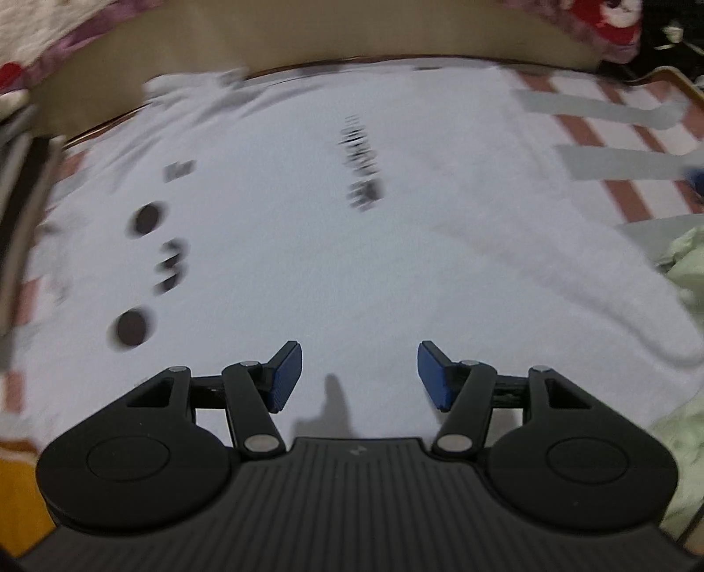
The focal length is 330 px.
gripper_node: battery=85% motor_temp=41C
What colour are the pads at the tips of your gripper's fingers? Dark blue
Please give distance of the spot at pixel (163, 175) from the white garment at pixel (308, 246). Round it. Roughly 0.22 meters
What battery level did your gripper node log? 85%
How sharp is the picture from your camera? It is rather soft and grainy, with the cloth and background slightly blurred.
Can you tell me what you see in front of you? My open black gripper is above a white cloth item with dark printed marks, spread over a striped surface, with some pale green fabric at the right edge.
